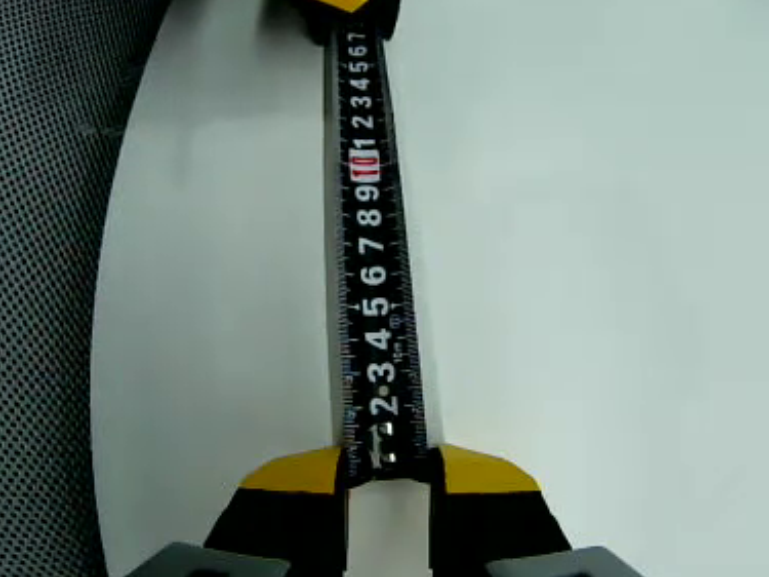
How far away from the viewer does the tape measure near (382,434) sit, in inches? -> 4
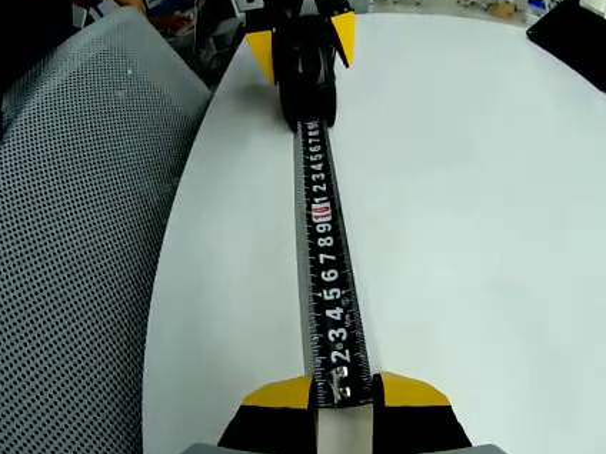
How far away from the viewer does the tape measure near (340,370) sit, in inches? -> 5
